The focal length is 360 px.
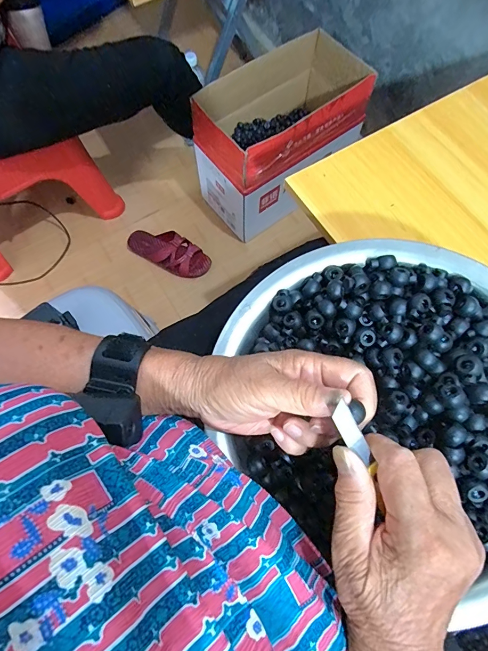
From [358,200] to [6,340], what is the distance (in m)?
0.401

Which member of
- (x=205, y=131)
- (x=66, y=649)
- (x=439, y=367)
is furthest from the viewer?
(x=205, y=131)

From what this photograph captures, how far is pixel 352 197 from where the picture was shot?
17.79 inches

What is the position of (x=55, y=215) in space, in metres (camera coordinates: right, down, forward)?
(-0.545, -0.317, 1.053)

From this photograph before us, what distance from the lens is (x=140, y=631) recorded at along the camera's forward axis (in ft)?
0.455

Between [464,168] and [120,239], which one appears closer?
[464,168]

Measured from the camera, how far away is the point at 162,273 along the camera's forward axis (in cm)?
97.2

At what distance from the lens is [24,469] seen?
0.159 m

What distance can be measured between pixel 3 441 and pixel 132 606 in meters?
0.089

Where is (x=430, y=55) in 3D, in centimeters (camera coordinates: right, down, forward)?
(42.5, -61.6, 83.1)

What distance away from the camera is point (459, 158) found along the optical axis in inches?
19.01

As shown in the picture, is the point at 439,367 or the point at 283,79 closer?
the point at 439,367

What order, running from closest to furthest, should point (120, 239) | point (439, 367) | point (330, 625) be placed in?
point (330, 625)
point (439, 367)
point (120, 239)

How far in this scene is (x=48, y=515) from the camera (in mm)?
149

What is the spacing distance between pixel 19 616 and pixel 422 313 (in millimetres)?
315

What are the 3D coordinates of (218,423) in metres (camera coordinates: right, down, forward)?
(-0.019, 0.075, 0.278)

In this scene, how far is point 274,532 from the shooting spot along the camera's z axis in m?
0.234

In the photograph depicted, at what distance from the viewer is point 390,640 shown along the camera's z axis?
19.8 cm

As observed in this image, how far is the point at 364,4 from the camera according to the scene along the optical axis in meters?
0.931

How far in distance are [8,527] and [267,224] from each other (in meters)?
0.945

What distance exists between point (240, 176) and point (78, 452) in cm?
75.0
